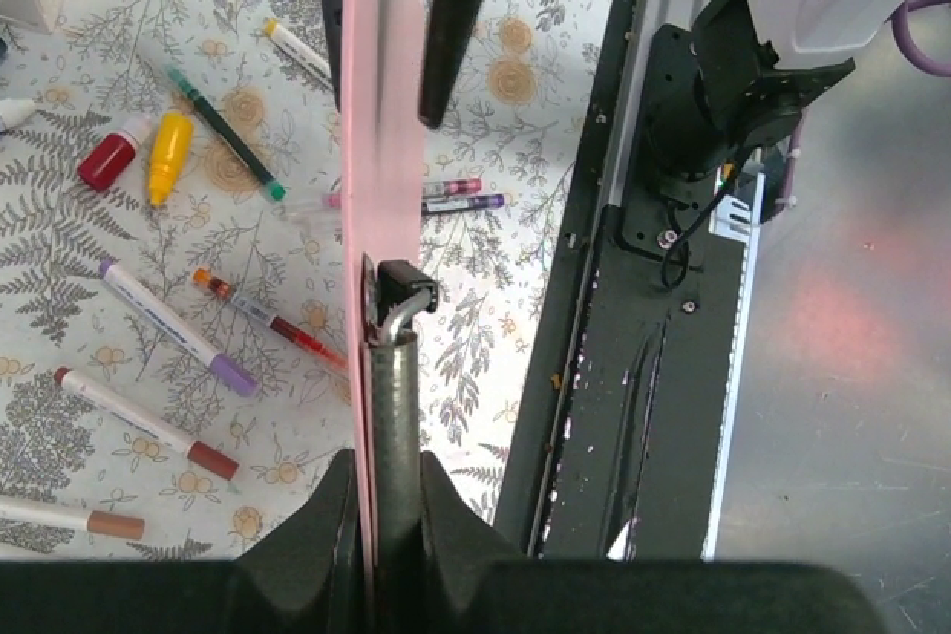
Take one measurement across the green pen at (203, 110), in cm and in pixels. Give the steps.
Real size ≈ 13.2 cm
Edge pixels: (155, 58), (283, 196)
Size in the image = √((283 - 155)² + (196 - 58)²) = 188 px
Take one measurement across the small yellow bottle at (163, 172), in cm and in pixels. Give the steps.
Real size ≈ 6.4 cm
Edge pixels: (154, 206), (181, 113)
Size in the image = √((181 - 154)² + (206 - 113)²) = 97 px
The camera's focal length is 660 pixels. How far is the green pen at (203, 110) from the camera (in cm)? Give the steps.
Depth = focal length · real size / size in the image = 660 · 13.2 / 188 = 46.3 cm
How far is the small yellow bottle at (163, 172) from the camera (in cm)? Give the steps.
Depth = focal length · real size / size in the image = 660 · 6.4 / 97 = 43.5 cm
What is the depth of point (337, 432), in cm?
43.1
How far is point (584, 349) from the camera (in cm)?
47.6
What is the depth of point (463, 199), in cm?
46.9
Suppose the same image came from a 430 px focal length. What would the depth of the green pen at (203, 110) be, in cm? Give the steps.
Depth = focal length · real size / size in the image = 430 · 13.2 / 188 = 30.2 cm
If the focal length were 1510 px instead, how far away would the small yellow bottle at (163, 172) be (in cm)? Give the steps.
Depth = focal length · real size / size in the image = 1510 · 6.4 / 97 = 99.6 cm
